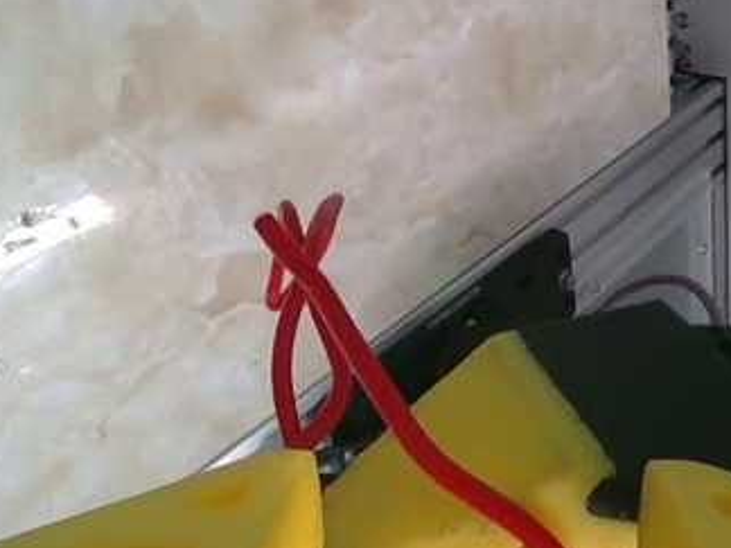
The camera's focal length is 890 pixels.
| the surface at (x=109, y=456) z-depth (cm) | 38.7 |
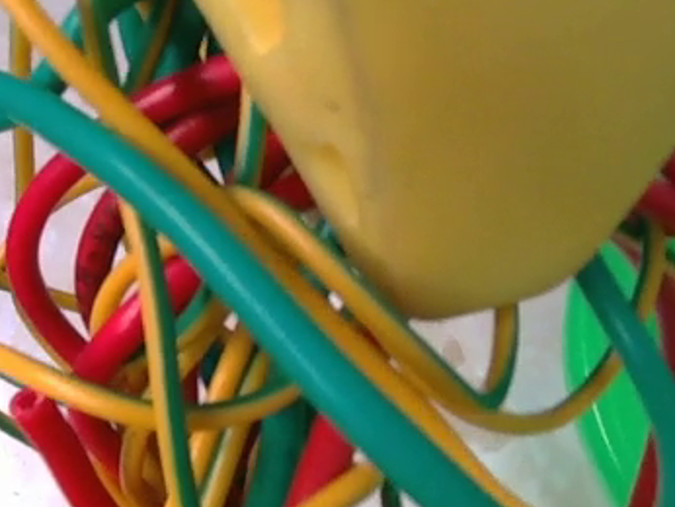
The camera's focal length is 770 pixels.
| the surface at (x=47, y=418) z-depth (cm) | 6.4 |
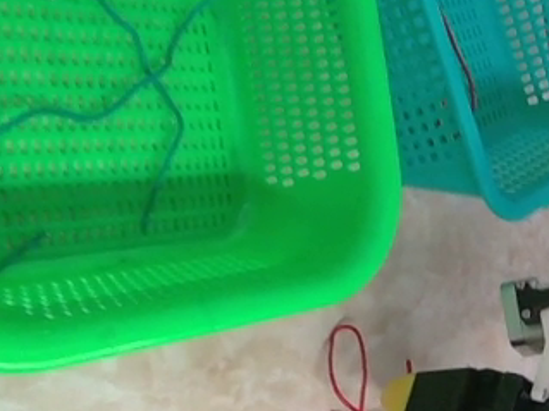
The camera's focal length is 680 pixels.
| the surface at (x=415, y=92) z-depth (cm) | 44.3 |
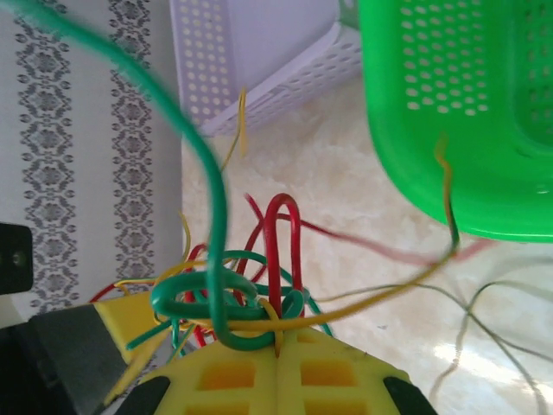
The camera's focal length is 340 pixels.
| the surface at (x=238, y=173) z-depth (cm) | 46.9 |
